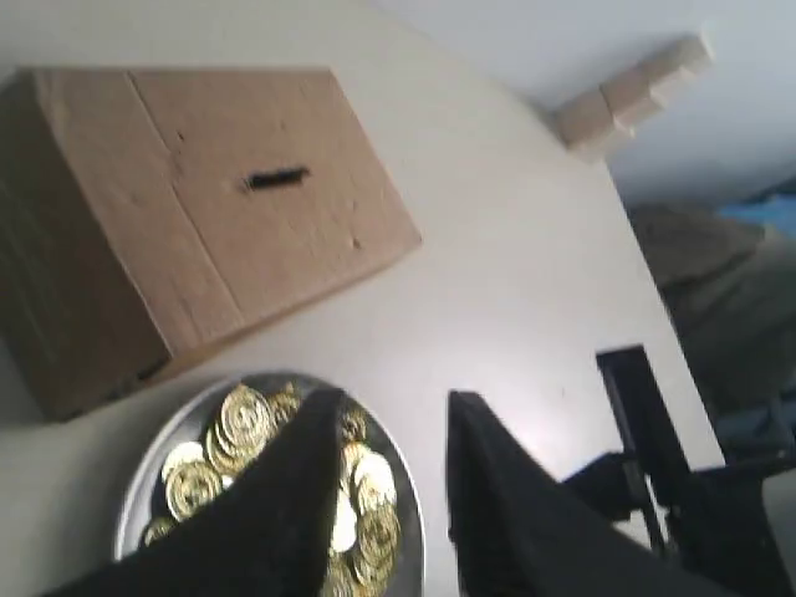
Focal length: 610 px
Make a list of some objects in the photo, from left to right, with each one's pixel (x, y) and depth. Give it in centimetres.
1. brown cardboard box: [151, 220]; 25.0 cm
2. gold coin: [187, 452]; 32.6 cm
3. round metal tray: [188, 424]; 33.0 cm
4. gold coin: [190, 486]; 32.0 cm
5. gold coin: [245, 419]; 35.6 cm
6. gold coin: [367, 573]; 37.5 cm
7. gold coin: [371, 495]; 39.6 cm
8. gold coin: [374, 465]; 40.8 cm
9. gold coin: [378, 530]; 39.0 cm
10. small wooden block: [587, 126]; 94.9 cm
11. small wooden block: [629, 100]; 90.8 cm
12. small wooden block: [669, 71]; 87.6 cm

